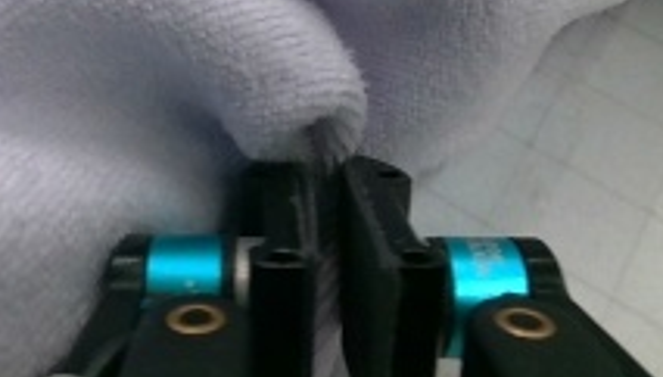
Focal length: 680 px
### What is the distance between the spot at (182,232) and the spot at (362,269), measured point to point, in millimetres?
26

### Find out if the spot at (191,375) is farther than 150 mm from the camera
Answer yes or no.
no

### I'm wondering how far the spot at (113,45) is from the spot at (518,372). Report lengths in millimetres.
62

